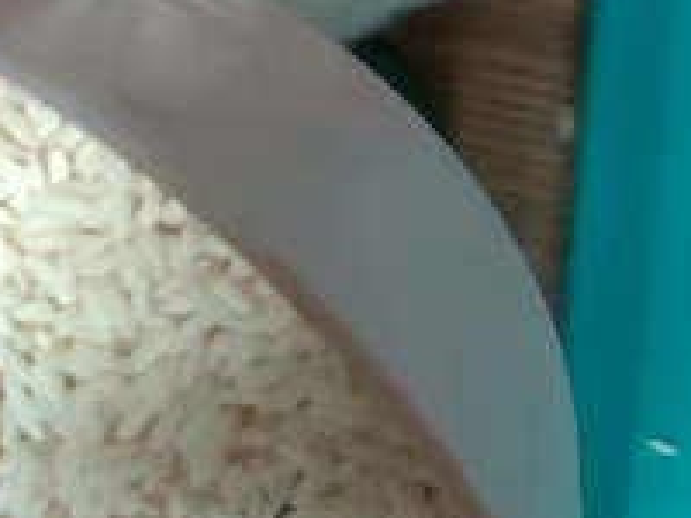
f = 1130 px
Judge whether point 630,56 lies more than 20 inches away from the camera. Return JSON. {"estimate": false}
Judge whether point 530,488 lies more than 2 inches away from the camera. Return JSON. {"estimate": true}
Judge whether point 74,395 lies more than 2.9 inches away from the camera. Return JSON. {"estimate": true}
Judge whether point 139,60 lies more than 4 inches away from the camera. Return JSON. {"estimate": false}
